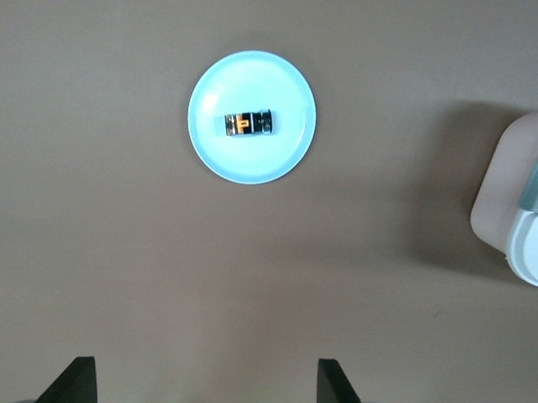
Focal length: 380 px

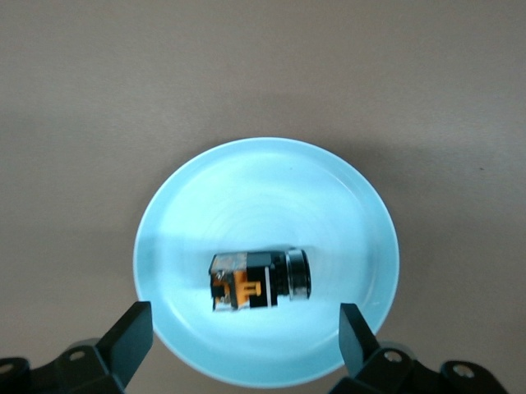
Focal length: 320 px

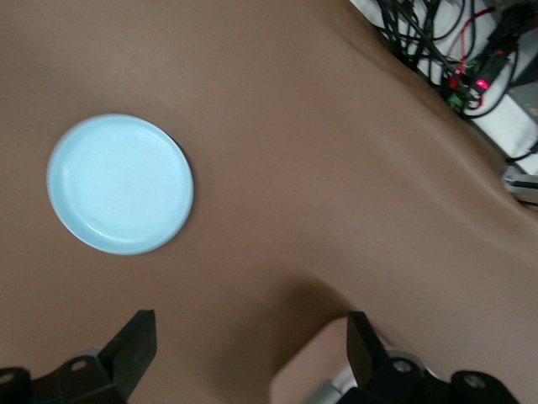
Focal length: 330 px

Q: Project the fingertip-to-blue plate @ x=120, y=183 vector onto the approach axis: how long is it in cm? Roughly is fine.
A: 29 centimeters
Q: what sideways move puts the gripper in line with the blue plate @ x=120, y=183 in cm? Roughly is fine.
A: left: 20 centimeters
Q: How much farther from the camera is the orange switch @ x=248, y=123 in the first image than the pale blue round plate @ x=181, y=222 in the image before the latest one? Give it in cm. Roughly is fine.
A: 30 centimeters
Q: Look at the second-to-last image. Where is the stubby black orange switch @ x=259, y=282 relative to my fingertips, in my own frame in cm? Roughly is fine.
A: right: 1 centimeter, up: 0 centimeters, forward: 4 centimeters
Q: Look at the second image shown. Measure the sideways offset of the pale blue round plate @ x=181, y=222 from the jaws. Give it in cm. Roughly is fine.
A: left: 5 centimeters
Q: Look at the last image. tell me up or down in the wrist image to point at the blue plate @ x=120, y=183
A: up
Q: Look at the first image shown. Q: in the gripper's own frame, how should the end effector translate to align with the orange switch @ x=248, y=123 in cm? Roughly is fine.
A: right: 3 centimeters, up: 19 centimeters
